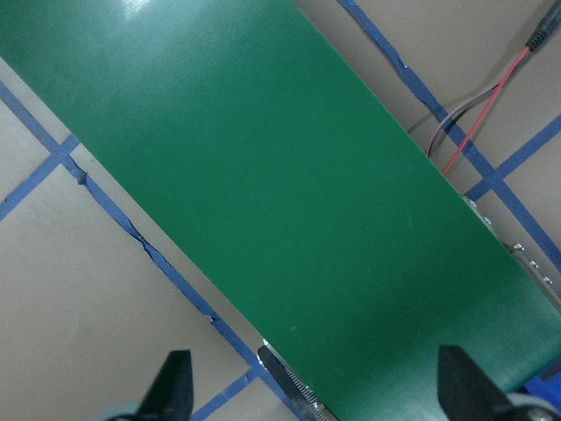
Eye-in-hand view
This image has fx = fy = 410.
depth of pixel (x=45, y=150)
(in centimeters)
32 centimeters
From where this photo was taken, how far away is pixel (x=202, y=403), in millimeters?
350 millimeters
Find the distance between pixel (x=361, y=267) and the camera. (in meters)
0.25 meters
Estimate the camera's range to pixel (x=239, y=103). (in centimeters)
24 centimeters
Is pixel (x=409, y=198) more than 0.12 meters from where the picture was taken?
yes
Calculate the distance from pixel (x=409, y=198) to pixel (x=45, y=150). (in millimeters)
280 millimeters
